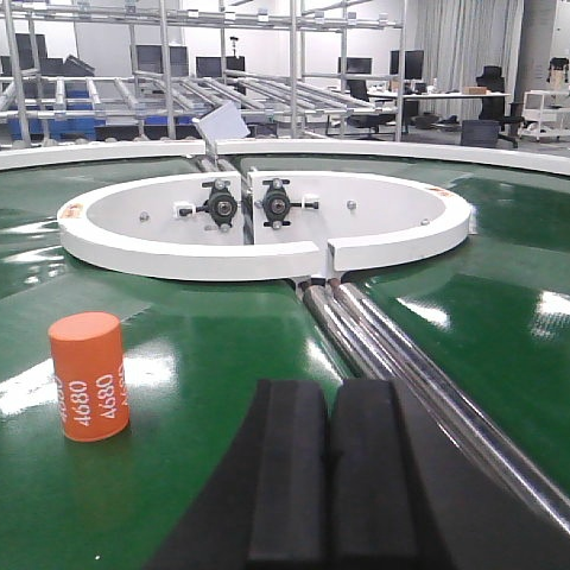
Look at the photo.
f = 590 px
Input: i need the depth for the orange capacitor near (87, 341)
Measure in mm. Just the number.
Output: 384
